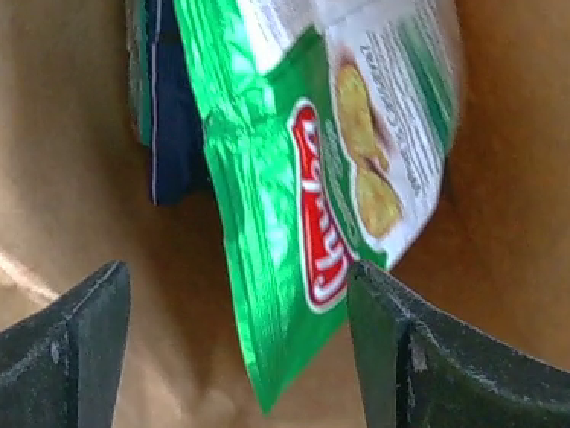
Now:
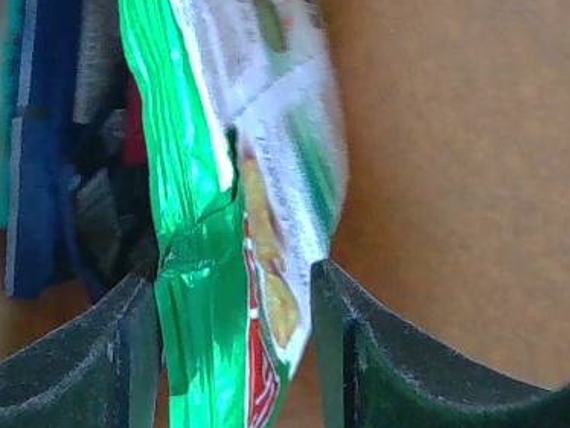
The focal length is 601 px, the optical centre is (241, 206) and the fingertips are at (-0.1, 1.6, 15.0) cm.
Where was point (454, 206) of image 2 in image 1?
out of view
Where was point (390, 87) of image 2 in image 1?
out of view
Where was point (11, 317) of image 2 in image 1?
[157, 222]
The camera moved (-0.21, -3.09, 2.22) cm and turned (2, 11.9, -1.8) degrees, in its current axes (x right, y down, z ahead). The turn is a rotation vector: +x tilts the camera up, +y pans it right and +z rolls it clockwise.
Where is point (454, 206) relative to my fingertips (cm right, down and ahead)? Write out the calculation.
In image 1: out of view, so can't triangulate
Depth by eye ~ 24.3 cm
Right of the camera = (x - centre x) * depth / focal length = (454 - 241) * 24.3 / 601 = 8.6 cm
Down from the camera = (y - centre y) * depth / focal length = (206 - 206) * 24.3 / 601 = 0.0 cm
From the fingertips = (right, down, depth) - fingertips = (8.6, 0.0, 24.3) - (-0.1, 1.6, 15.0) = (8.7, -1.6, 9.3) cm
Between the fingers? no
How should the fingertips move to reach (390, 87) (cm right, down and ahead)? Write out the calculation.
In image 1: out of view, so can't triangulate
Depth by eye ~ 27.1 cm
Right of the camera = (x - centre x) * depth / focal length = (390 - 241) * 27.1 / 601 = 6.7 cm
Down from the camera = (y - centre y) * depth / focal length = (87 - 206) * 27.1 / 601 = -5.4 cm
From the fingertips = (right, down, depth) - fingertips = (6.7, -5.4, 27.1) - (-0.1, 1.6, 15.0) = (6.8, -7.0, 12.1) cm
Between the fingers? no
